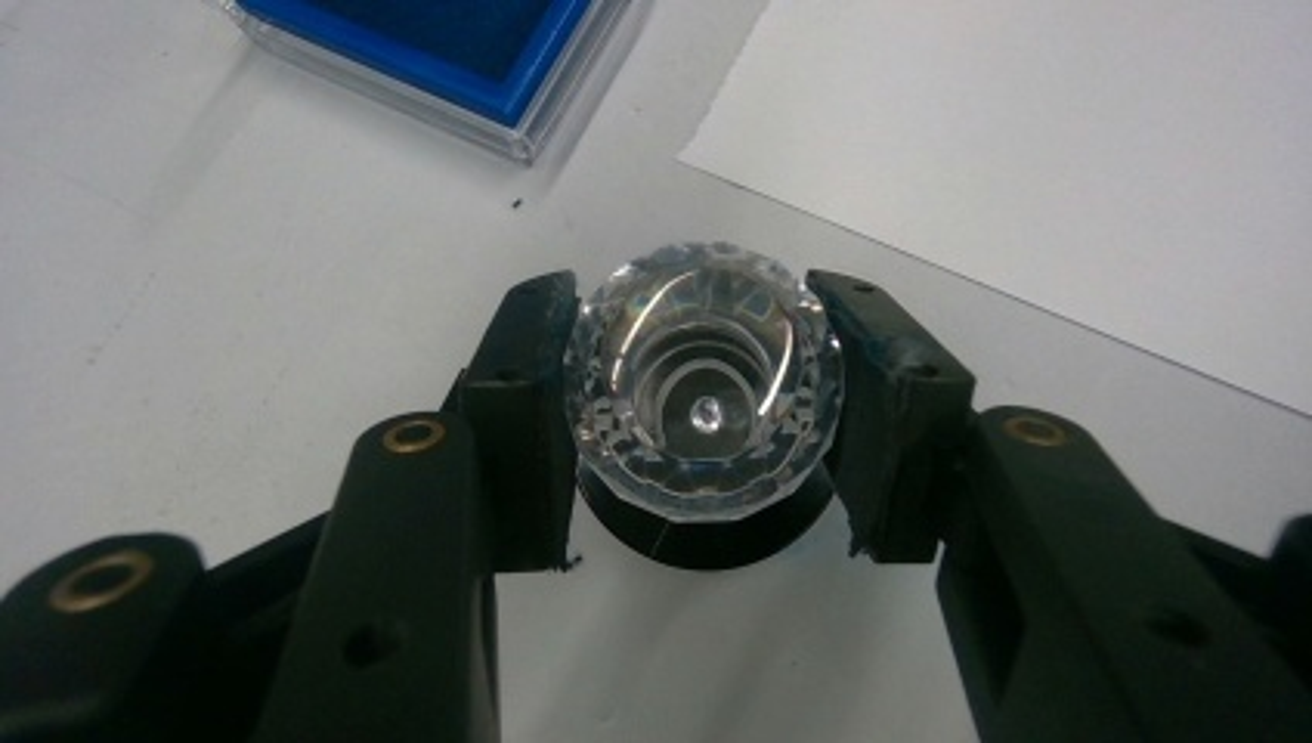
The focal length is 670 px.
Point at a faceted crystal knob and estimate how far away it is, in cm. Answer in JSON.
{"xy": [703, 363], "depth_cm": 9.4}
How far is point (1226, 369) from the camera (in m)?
0.140
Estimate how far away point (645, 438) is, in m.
0.090
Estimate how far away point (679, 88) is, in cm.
16.5
